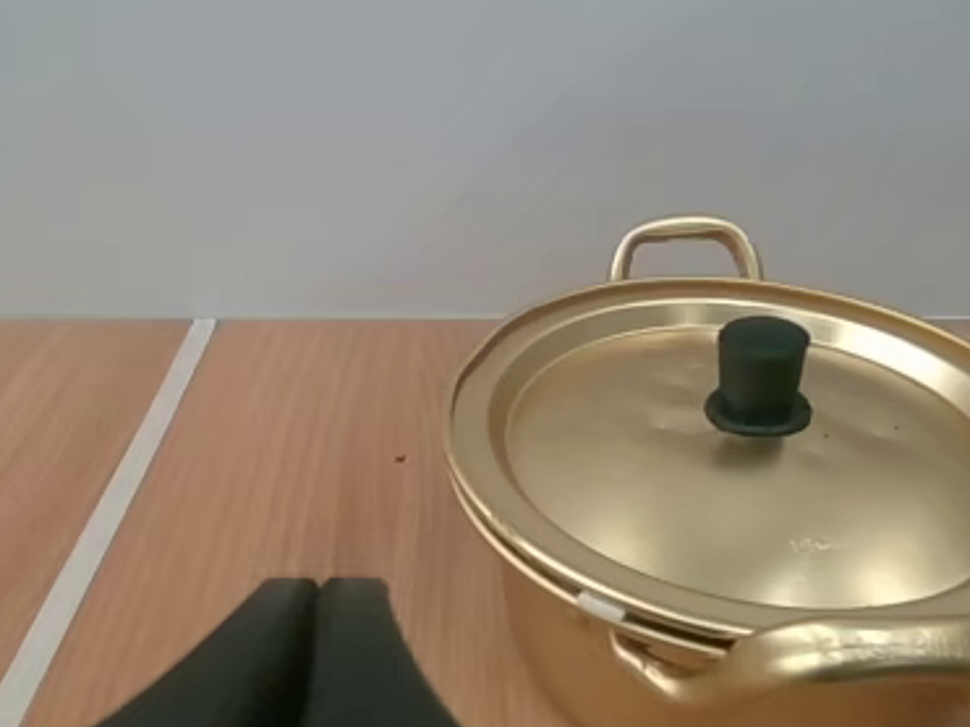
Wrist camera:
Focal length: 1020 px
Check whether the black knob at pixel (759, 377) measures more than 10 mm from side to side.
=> Yes
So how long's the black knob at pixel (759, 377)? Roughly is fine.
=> Approximately 31 mm
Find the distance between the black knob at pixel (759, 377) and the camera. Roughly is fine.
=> Approximately 260 mm
